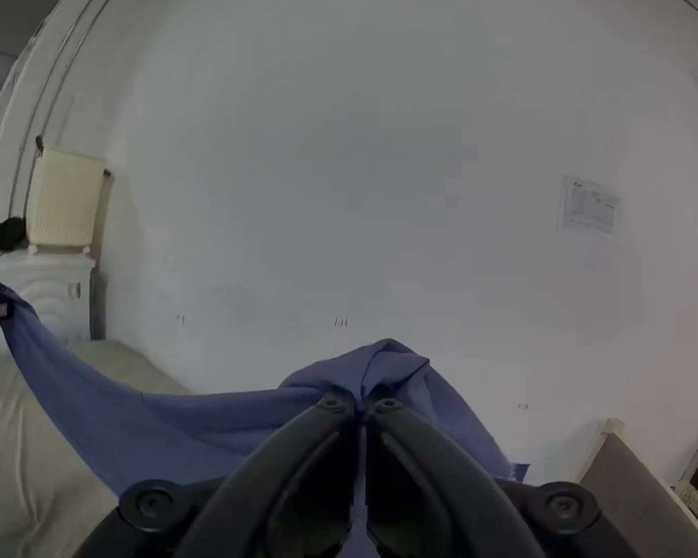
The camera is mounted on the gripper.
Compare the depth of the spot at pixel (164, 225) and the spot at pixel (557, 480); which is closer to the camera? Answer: the spot at pixel (557, 480)
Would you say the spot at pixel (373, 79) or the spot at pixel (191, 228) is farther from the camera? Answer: the spot at pixel (191, 228)
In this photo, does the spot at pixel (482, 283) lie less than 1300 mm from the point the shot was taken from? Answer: yes
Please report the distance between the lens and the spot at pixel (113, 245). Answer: 1161 mm
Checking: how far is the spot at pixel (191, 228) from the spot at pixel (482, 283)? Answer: 1013 mm
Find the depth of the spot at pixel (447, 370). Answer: 775 mm
